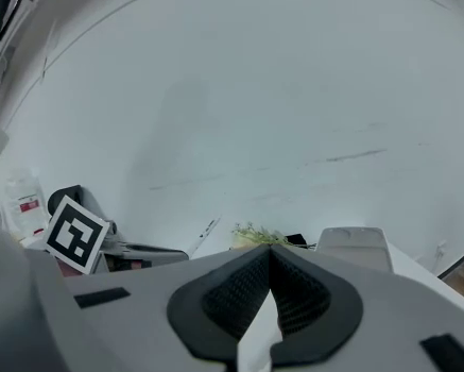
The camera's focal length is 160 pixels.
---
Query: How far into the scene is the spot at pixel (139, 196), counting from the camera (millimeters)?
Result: About 723 mm.
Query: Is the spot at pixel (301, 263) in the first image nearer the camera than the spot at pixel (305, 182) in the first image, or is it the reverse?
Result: The spot at pixel (301, 263) in the first image.
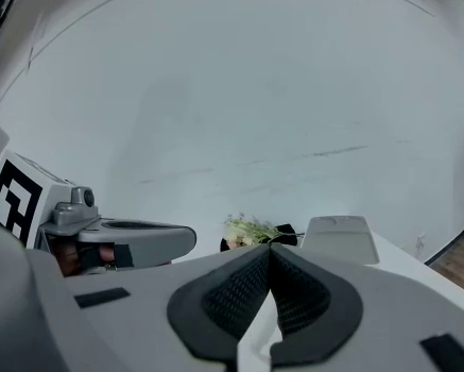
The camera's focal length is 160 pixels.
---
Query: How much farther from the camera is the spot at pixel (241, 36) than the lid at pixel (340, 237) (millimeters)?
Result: About 123 mm.
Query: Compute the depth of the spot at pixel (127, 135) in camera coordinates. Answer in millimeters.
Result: About 657 mm.
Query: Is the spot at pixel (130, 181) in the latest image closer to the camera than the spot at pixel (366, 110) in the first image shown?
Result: No.
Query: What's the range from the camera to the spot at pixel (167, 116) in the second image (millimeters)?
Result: About 621 mm.
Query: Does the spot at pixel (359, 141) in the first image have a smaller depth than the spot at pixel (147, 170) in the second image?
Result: Yes.
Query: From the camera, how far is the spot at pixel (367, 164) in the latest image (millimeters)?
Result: About 567 mm.
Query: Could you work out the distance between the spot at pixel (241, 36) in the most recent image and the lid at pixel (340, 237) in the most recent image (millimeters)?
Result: About 849 mm.
